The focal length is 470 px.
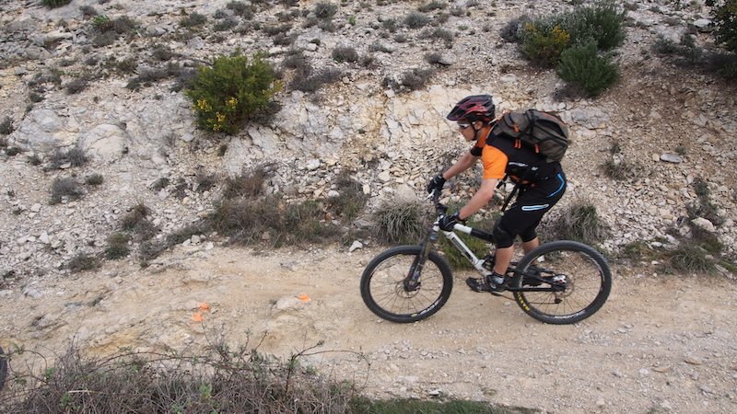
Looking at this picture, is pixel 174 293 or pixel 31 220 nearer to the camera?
pixel 174 293

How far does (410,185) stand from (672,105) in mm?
4788

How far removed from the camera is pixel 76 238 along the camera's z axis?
7.72 m

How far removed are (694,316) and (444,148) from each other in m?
4.50

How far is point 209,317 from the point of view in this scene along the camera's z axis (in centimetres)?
568

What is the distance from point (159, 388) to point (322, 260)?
3.19m

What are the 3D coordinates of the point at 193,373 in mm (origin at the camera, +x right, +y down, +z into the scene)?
(-1564, 1490, 4176)

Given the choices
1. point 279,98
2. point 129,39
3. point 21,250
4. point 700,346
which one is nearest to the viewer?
point 700,346

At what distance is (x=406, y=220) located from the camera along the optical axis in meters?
6.95

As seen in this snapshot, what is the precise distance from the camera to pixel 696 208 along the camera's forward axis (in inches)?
268

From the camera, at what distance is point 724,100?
7879mm

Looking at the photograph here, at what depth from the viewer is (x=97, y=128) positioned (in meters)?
9.42

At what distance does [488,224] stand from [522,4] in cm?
730

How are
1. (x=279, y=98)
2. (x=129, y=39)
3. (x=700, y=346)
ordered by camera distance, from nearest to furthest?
(x=700, y=346)
(x=279, y=98)
(x=129, y=39)

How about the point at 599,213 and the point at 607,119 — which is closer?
the point at 599,213

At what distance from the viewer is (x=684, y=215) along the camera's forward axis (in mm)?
6789

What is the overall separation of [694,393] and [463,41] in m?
8.15

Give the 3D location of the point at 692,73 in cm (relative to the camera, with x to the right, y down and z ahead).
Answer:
(580, -240, 835)

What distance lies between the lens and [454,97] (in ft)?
29.7

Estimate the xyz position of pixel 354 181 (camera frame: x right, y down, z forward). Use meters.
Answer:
(-0.25, -0.44, 8.02)

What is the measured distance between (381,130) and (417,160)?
40.1 inches

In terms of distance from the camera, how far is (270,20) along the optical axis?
12.1 meters

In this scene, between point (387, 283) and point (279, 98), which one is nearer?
point (387, 283)
